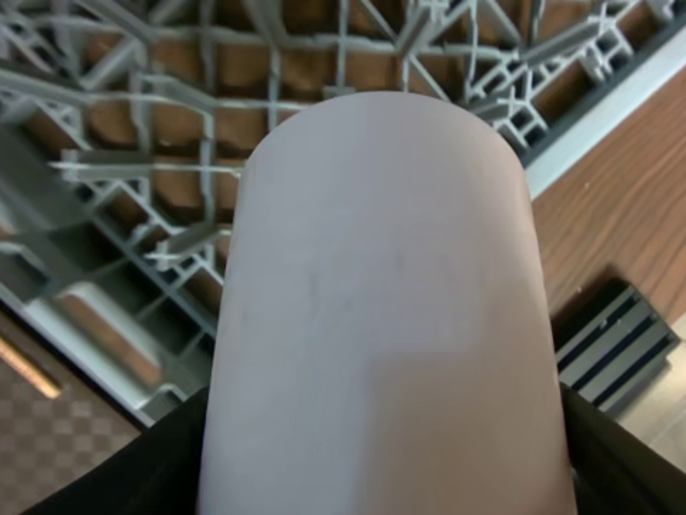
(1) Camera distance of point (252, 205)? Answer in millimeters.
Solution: ~91 millimeters.
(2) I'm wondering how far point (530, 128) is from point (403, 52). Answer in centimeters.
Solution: ~9.2 centimeters.
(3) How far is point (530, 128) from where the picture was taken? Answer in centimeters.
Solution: ~28.3 centimeters.
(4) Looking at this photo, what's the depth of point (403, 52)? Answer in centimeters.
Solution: ~27.3 centimeters.
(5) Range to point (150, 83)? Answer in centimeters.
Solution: ~27.1 centimeters.
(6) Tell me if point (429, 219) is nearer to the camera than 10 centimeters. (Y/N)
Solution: Y.
